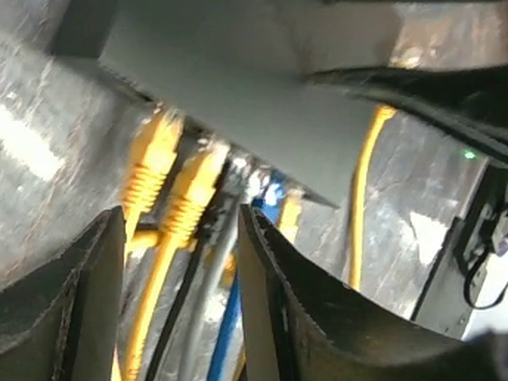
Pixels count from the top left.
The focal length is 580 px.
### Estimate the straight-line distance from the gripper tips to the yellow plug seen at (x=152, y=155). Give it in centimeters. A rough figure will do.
approx 4 centimeters

